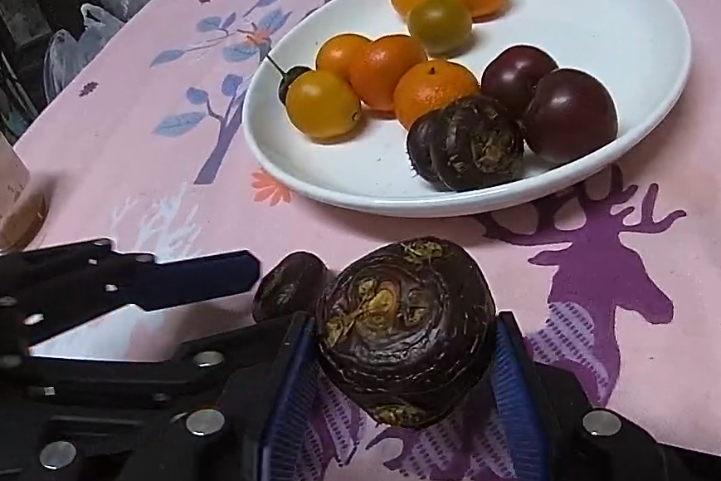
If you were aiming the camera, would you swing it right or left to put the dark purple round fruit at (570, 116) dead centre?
right

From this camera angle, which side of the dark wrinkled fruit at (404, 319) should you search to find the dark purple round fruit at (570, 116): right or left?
right

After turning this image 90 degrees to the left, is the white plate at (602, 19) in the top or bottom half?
top

